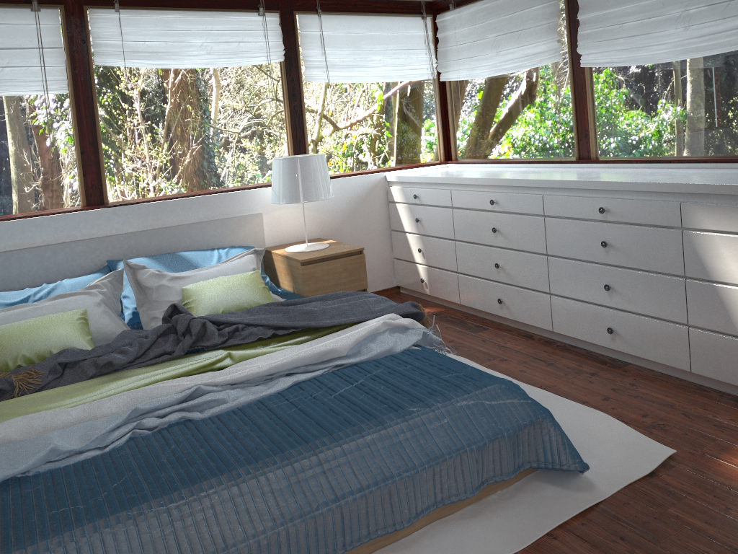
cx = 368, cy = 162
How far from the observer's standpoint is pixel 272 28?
432cm

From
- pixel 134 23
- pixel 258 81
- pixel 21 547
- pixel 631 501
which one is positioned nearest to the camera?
pixel 21 547

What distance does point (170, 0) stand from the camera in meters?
3.99

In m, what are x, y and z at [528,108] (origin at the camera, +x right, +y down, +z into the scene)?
(1.10, -0.37, 4.34)

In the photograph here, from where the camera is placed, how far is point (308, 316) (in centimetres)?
275

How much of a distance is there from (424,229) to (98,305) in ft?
6.92

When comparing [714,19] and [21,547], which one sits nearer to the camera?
[21,547]

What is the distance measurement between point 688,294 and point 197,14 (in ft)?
10.5

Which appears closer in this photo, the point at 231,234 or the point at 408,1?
the point at 231,234

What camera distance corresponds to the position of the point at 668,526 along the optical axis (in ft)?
5.97

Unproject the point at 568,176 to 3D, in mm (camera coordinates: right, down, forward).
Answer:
(1074, 73, 3378)

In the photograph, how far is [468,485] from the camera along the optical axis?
1931 millimetres

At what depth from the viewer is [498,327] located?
3.70 m

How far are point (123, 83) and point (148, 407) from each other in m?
2.34

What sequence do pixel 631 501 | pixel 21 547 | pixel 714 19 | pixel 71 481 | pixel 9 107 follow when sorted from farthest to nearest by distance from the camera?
pixel 9 107 > pixel 714 19 > pixel 631 501 > pixel 71 481 > pixel 21 547

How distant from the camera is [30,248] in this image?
11.3ft

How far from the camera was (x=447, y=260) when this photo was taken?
13.5ft

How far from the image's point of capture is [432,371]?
235 centimetres

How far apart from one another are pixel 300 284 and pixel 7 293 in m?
1.51

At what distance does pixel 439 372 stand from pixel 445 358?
16 centimetres

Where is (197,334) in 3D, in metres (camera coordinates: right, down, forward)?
(-0.71, 0.71, 2.59)

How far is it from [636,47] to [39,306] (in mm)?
3357

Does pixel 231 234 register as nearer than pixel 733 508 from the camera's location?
No
